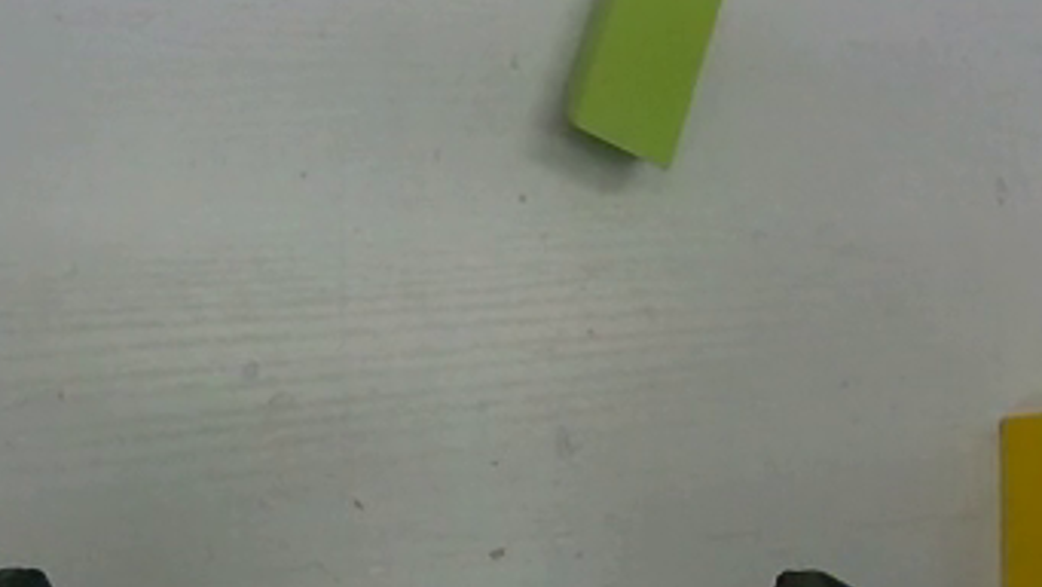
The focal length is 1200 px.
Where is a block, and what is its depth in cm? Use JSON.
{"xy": [646, 38], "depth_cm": 26.3}
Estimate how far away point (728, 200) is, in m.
0.285
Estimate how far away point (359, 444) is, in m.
0.253
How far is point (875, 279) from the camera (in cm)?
29.7
